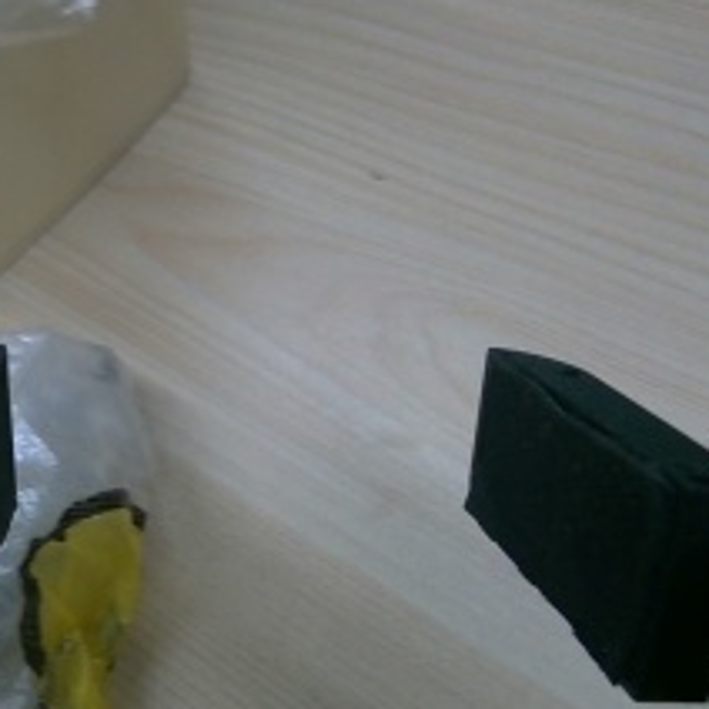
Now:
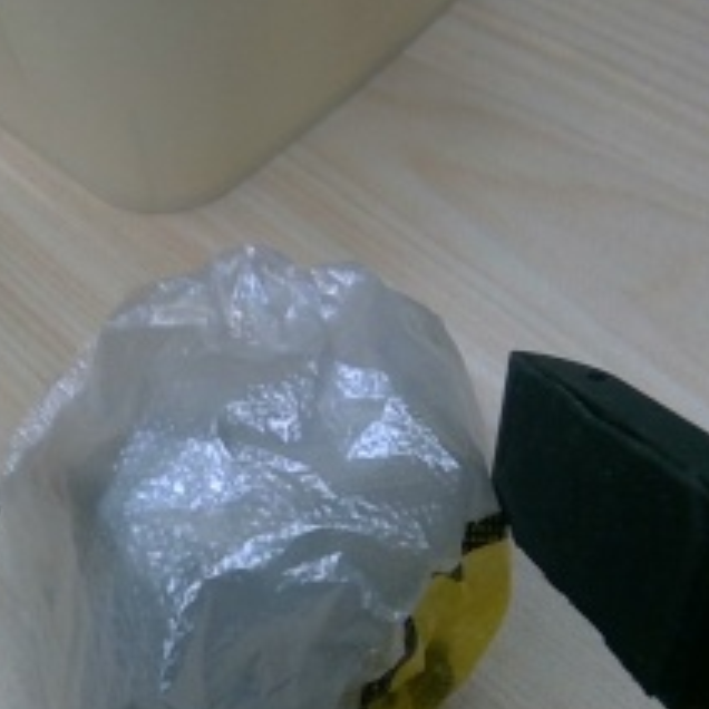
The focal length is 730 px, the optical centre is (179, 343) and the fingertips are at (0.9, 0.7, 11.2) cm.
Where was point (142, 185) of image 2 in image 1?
out of view
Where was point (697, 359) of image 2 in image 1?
[344, 359]
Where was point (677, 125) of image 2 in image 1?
[335, 179]
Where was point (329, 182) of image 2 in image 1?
[71, 262]
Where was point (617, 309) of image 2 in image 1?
[286, 329]
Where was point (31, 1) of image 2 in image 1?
out of view
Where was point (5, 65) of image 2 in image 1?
out of view
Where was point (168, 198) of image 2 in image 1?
out of view
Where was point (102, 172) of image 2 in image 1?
out of view
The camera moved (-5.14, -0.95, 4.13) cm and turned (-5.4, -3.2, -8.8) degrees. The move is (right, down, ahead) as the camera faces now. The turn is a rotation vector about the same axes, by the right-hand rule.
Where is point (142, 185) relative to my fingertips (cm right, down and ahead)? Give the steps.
In image 1: out of view, so can't triangulate
Depth by eye ≈ 17.0 cm
Right of the camera = (x - centre x) × depth / focal length = (142 - 179) × 17.0 / 730 = -0.9 cm
Down from the camera = (y - centre y) × depth / focal length = (185 - 343) × 17.0 / 730 = -3.7 cm
From the fingertips = (right, down, depth) - fingertips = (-0.9, -3.7, 17.0) - (0.9, 0.7, 11.2) = (-1.8, -4.4, 5.8) cm
Between the fingers? no
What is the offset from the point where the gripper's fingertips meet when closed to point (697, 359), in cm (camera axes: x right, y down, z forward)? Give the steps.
In image 1: (344, 359)
Lens distortion: small
Without the rotation = (344, 359) rotated by (5.4, 3.2, 8.8) degrees = (388, 319)
Shift in x = 388 - 697 = -309 px
Pixels from centre = 388 - 179 = 209 px
Depth = (focal length × move right - pixels from centre × move ahead) / shift = (730 × (-5.14) - 209 × 4.13) / (-309) = (-3752.2 - 863.17) / (-309) = -4615.37 / (-309) = 14.9 cm
Right of the camera = (x - centre x) × depth / focal length = (697 - 179) × 14.9 / 730 = 10.6 cm
Down from the camera = (y - centre y) × depth / focal length = (359 - 343) × 14.9 / 730 = 0.3 cm
From the fingertips = (right, down, depth) - fingertips = (10.6, 0.3, 14.9) - (0.9, 0.7, 11.2) = (9.7, -0.4, 3.7) cm
Between the fingers? no
